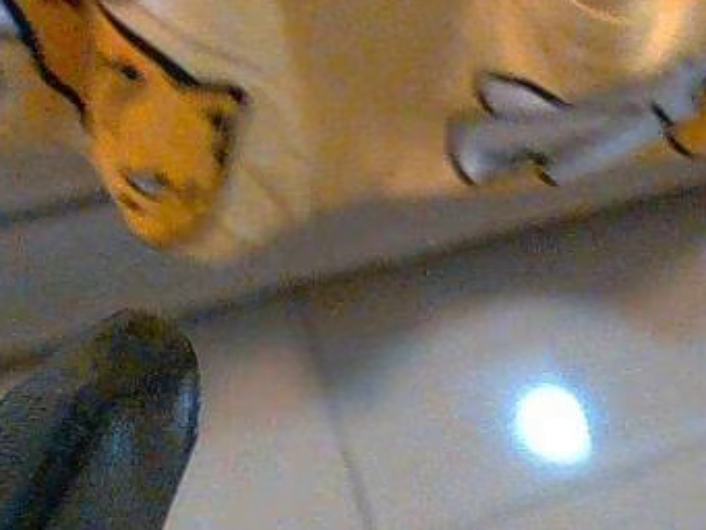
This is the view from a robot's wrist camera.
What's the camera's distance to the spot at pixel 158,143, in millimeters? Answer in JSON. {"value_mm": 383}
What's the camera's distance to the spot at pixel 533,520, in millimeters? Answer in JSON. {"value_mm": 740}
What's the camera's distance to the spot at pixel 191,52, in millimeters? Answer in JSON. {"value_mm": 348}
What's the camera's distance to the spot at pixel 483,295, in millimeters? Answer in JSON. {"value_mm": 812}
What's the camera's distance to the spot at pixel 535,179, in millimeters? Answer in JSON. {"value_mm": 646}
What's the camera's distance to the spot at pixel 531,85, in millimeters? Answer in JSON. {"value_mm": 466}
